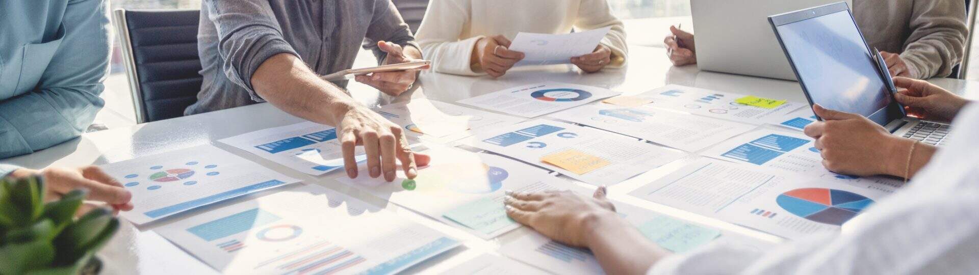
the yellow sticky note at [575, 161] span	0.09 meters
more distant of the tablet / the yellow sticky note at [575, 161]	The tablet
